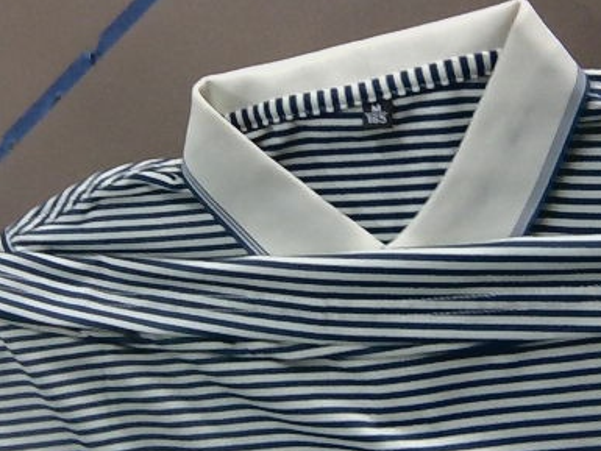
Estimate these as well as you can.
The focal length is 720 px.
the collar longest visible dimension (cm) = 17.8
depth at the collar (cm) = 31.4
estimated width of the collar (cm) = 9.7
